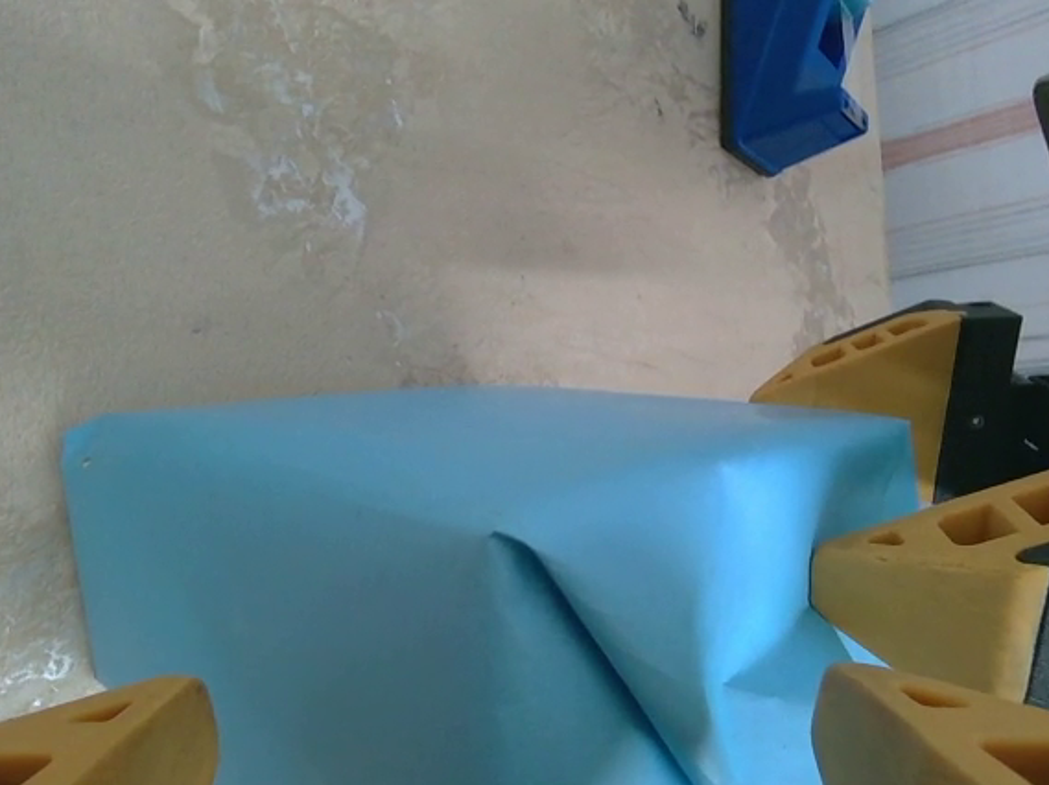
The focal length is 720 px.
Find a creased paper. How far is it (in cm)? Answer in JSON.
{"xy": [472, 609], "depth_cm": 8.6}
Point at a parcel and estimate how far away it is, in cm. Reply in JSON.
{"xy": [399, 590], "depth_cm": 9.6}
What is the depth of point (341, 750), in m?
0.110
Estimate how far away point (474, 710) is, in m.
0.088
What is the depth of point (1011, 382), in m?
0.210
